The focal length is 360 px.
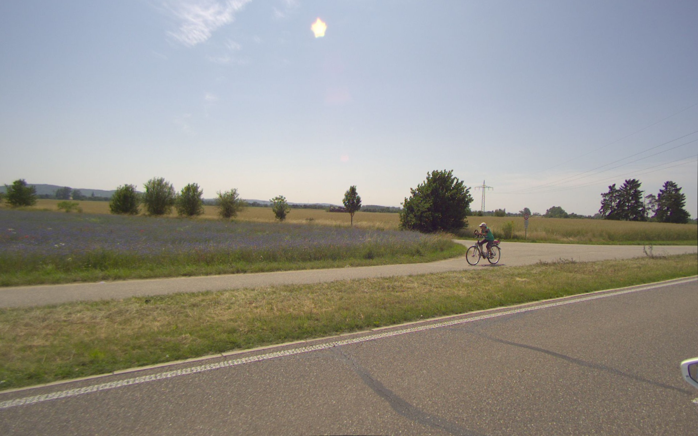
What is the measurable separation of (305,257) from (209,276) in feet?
13.0

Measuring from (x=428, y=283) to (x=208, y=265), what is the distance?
6.28 meters

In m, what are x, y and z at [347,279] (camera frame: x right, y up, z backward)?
(-0.12, -1.38, -8.72)

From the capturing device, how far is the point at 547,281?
870 cm

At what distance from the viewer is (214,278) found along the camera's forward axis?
8.97m

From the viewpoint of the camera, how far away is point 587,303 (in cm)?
659

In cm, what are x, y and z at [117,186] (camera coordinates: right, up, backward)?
(-3682, 508, -5631)

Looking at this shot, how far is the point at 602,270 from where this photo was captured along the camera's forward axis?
11.0 metres

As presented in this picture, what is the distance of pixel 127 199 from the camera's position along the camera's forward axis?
2272 inches

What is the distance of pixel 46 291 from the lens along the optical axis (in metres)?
7.14

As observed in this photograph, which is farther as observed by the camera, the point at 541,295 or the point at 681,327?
the point at 541,295

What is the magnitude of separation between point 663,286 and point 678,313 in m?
3.29

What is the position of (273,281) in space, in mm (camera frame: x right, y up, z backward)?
(-1757, -1325, -8075)

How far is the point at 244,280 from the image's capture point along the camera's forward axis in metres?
8.70

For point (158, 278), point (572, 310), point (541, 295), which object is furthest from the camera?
point (158, 278)

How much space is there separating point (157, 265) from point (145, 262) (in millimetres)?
707

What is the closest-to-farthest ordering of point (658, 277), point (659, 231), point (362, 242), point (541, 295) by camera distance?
1. point (541, 295)
2. point (658, 277)
3. point (362, 242)
4. point (659, 231)

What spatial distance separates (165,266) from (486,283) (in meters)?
8.40

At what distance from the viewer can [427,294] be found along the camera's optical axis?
703 centimetres

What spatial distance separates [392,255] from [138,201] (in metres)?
56.7

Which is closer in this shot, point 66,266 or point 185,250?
point 66,266

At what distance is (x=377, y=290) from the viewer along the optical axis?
299 inches

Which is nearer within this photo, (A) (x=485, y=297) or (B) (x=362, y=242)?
(A) (x=485, y=297)
